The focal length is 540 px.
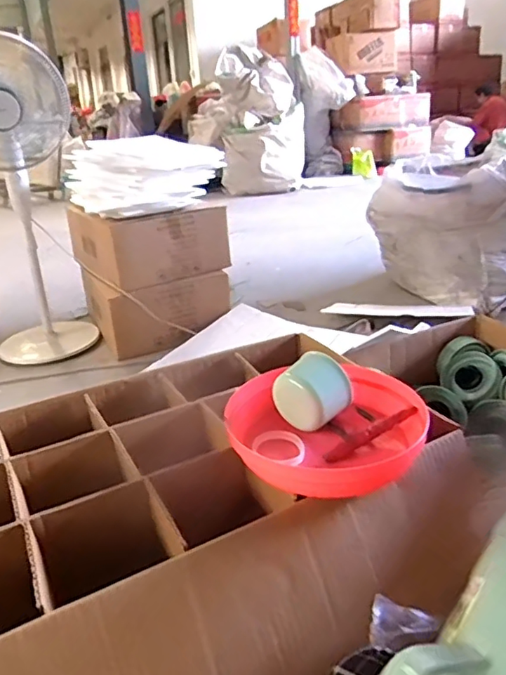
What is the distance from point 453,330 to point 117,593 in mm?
1152

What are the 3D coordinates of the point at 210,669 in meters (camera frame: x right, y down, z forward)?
(-0.037, 0.288, 0.498)

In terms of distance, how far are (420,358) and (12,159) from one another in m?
1.542

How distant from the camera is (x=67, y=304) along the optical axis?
8.812 ft

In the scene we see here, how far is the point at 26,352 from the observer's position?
2.127 m

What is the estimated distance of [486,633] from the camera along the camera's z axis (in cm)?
31.3

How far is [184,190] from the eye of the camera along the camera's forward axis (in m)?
2.111

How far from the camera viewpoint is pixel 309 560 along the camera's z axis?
557mm

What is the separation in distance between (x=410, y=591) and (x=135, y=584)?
0.999 ft

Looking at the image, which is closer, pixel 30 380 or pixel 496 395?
pixel 496 395

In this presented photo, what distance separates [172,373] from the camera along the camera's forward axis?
0.893 meters

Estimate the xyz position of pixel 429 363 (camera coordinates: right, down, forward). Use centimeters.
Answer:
(45.8, 6.4, 142.1)

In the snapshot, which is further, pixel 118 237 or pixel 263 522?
pixel 118 237

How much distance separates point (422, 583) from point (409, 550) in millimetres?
36

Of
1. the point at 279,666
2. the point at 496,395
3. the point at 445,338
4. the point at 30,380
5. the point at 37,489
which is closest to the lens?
the point at 279,666

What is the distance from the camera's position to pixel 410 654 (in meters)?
0.313

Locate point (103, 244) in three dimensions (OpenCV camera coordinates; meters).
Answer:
(-0.578, -0.364, 2.073)

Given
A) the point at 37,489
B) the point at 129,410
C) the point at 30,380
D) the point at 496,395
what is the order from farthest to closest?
the point at 30,380 > the point at 496,395 > the point at 129,410 > the point at 37,489

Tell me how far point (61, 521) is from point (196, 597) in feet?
0.566

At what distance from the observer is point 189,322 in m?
2.281

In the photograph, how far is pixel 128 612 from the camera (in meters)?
0.484

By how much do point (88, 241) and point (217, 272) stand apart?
55.4 cm

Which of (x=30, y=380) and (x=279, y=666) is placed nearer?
(x=279, y=666)
